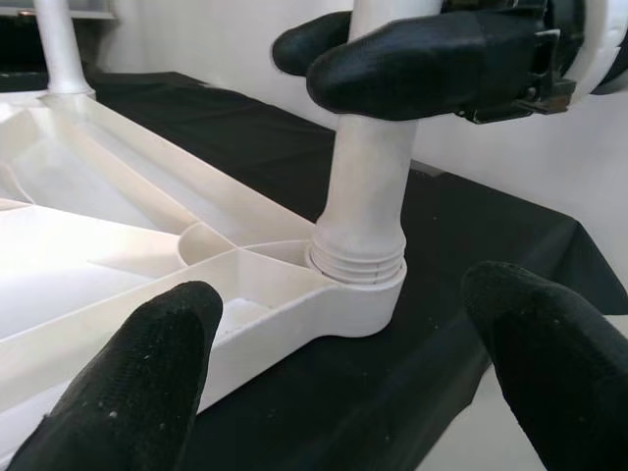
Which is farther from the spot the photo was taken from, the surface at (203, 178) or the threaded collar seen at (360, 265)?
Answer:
surface at (203, 178)
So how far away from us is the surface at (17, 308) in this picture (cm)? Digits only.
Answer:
20.9
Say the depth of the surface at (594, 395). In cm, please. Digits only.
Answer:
6.1
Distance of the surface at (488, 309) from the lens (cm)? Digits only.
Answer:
8.7
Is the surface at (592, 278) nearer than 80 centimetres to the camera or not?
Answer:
yes
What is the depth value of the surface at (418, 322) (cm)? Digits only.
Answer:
25.6
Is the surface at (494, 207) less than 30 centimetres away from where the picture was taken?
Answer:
no
